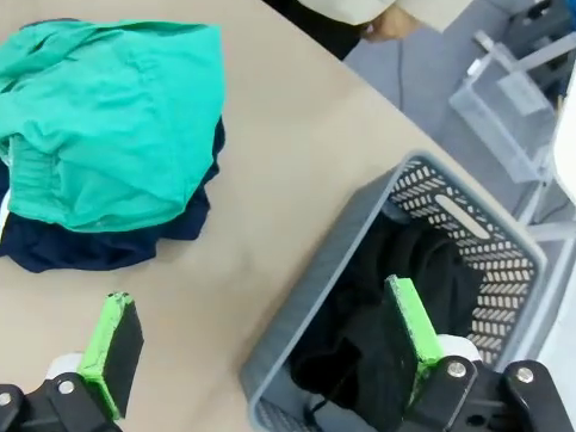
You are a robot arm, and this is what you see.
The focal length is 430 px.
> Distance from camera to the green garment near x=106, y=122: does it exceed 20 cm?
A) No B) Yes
B
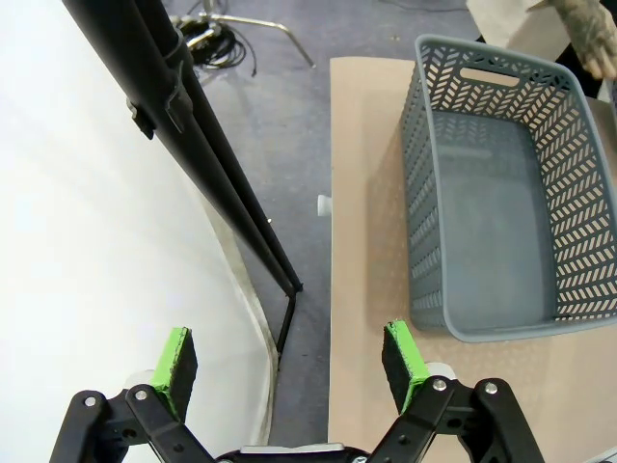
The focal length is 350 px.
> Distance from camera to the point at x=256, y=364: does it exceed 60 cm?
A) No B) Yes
B
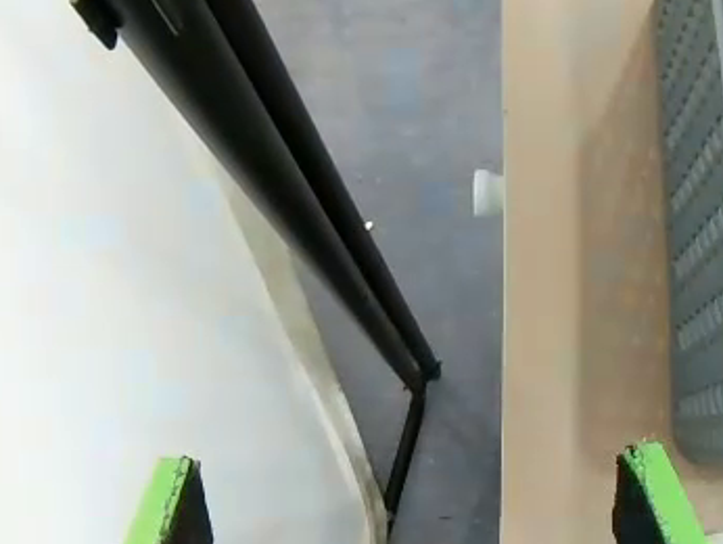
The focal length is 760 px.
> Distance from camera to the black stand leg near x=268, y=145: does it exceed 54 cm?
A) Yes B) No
B
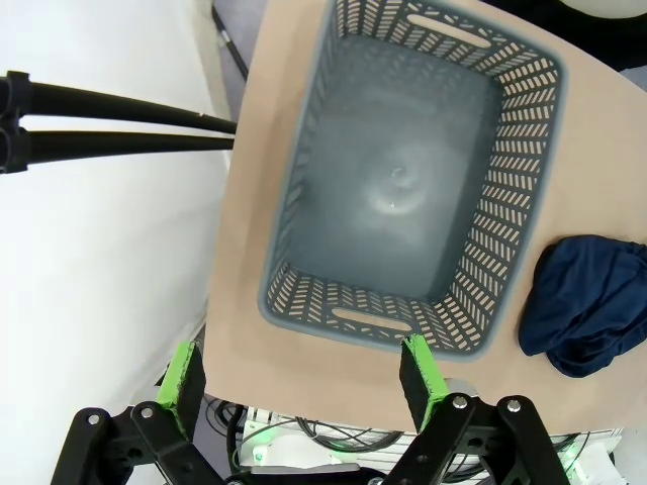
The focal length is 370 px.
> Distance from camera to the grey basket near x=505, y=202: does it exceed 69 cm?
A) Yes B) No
B
